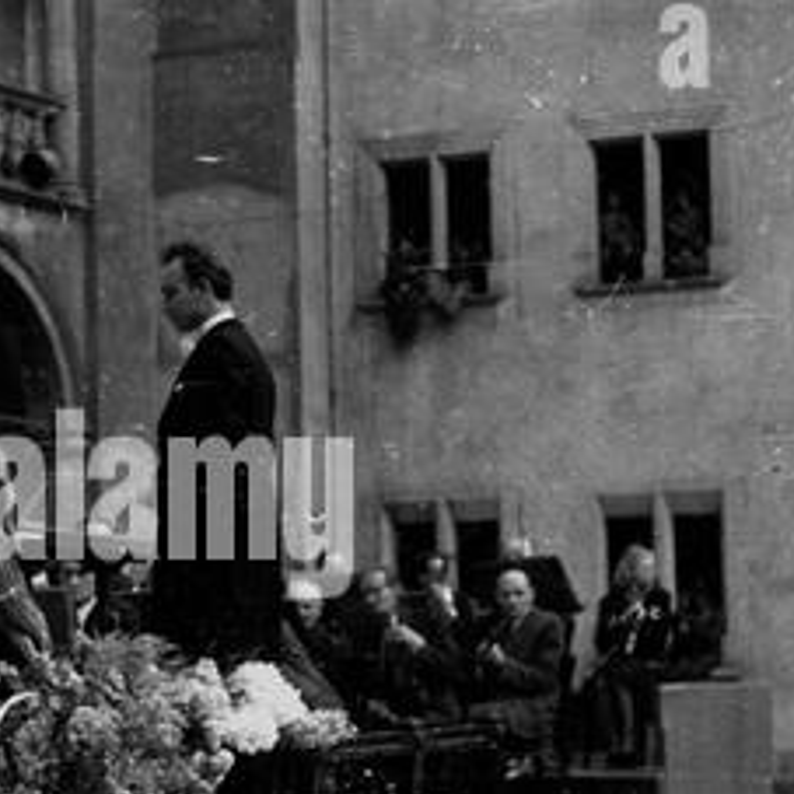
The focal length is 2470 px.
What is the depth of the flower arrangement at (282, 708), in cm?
675.4
